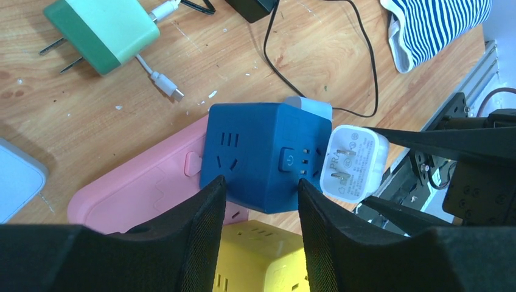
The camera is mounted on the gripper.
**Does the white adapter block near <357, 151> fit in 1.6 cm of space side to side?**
no

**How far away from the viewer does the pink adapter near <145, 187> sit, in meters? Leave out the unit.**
0.152

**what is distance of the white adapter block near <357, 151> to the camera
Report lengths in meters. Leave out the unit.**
0.144

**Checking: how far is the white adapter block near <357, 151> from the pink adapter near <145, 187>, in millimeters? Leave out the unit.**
122

